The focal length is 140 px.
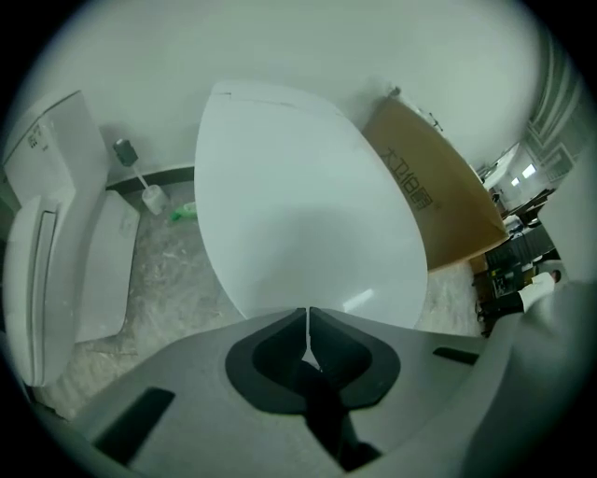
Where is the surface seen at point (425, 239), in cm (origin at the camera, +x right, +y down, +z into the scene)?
(51.8, -0.5, 48.2)

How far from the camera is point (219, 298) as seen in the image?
46.4 cm

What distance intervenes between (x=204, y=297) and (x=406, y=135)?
107.0 cm

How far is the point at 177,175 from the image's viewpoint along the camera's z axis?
0.542 meters

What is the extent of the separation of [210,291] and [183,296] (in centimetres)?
11.1

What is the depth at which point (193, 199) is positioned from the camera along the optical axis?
0.583 meters

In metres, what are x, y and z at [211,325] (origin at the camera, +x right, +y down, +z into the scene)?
(-0.333, 0.309, 0.414)

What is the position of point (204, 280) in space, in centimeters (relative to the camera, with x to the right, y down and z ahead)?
(-37.8, 15.4, 46.9)

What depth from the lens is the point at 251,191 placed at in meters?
0.141

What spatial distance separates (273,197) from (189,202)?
68.9 centimetres

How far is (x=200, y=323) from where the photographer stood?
402 millimetres

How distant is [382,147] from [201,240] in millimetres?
957

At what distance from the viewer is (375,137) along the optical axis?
593 millimetres

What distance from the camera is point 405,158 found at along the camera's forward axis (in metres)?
0.491

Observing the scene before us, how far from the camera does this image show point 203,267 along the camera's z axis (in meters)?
0.487

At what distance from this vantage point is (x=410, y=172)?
48.6 centimetres
